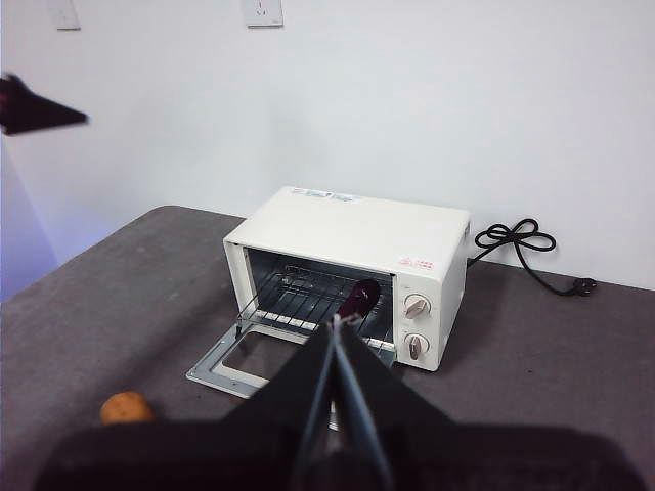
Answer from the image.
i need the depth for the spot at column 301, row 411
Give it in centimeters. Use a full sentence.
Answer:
The spot at column 301, row 411 has a depth from the camera of 8.2 centimeters.
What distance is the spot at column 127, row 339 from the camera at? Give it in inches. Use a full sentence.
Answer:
The depth of the spot at column 127, row 339 is 33.4 inches.
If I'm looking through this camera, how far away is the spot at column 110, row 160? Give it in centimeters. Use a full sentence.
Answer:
The camera is separated from the spot at column 110, row 160 by 133.7 centimeters.
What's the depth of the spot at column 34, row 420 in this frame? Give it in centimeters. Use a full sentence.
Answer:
The spot at column 34, row 420 sits 70.4 centimeters from the camera.
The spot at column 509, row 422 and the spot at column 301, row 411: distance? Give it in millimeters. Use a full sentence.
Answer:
As the crow flies, the spot at column 509, row 422 to the spot at column 301, row 411 is 669 millimeters.
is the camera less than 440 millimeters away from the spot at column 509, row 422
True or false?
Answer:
false
